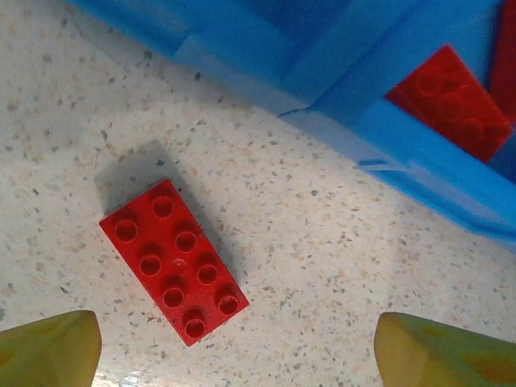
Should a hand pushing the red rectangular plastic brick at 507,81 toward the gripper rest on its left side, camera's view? no
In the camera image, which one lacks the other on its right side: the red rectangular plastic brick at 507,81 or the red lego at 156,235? the red rectangular plastic brick
